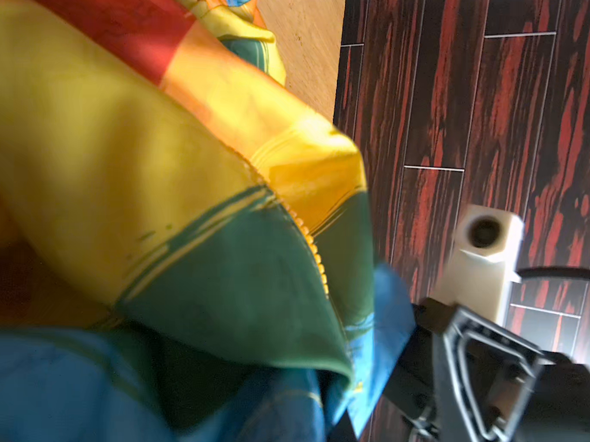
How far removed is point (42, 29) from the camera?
0.076 meters

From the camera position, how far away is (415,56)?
1.854ft

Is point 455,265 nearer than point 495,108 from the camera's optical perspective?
Yes

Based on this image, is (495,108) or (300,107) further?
(495,108)

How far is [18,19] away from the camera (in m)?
0.075

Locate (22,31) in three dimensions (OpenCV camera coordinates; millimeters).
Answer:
(-63, -41, 74)

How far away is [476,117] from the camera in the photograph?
52.5 centimetres

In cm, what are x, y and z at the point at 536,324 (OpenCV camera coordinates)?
(44.6, 17.9, 49.4)

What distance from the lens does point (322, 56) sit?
49.2cm

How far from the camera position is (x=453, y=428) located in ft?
0.402

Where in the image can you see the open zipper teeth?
(312, 247)

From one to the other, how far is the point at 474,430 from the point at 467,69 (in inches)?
23.31

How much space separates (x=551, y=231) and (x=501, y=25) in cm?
35.6

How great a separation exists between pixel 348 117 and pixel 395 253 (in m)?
0.287

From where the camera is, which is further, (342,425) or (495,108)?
(495,108)

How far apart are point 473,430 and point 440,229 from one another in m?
0.487

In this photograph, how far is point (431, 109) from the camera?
1.820 ft

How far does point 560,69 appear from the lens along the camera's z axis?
1.564 ft
